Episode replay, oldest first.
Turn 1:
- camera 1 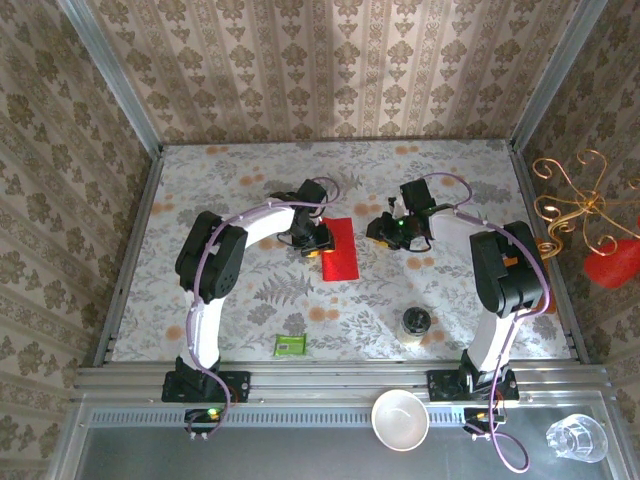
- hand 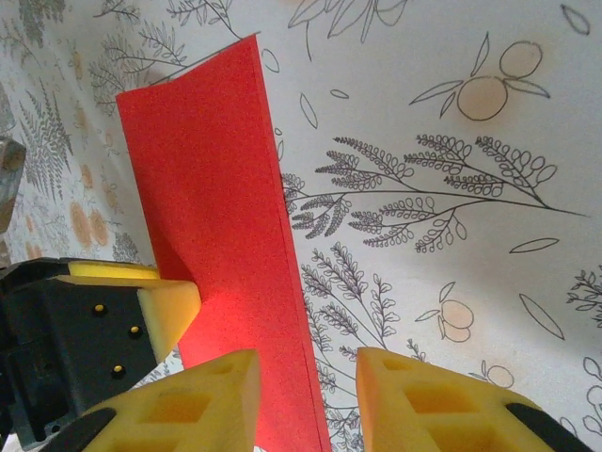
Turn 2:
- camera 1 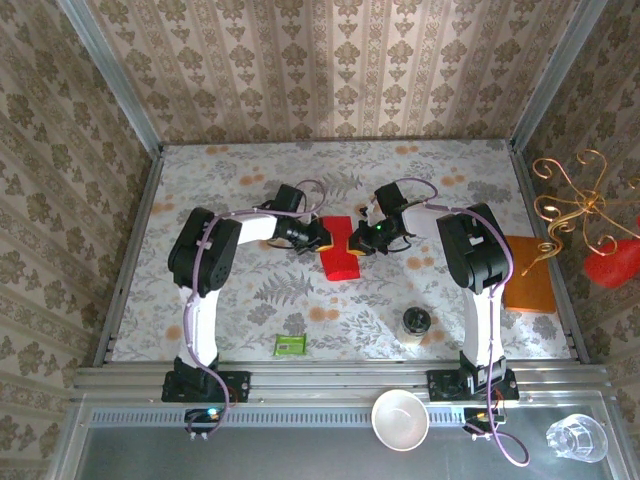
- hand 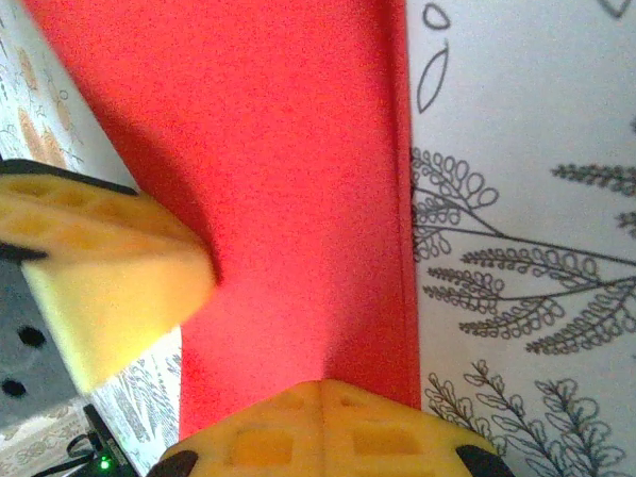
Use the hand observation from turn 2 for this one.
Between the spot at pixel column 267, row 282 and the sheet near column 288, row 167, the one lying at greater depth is the spot at pixel column 267, row 282.
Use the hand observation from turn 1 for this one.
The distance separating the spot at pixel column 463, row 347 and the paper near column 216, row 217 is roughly 116 millimeters.
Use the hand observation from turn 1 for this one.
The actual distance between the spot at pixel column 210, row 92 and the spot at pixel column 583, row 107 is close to 131 millimeters.
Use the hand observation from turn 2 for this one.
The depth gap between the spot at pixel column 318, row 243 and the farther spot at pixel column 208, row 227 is 30 millimeters.
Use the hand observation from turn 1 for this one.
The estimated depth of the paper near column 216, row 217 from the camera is 172 millimeters.
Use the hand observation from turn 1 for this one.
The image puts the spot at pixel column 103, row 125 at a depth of 233 millimeters.
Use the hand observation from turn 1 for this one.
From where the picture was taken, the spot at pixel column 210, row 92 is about 156 millimeters away.
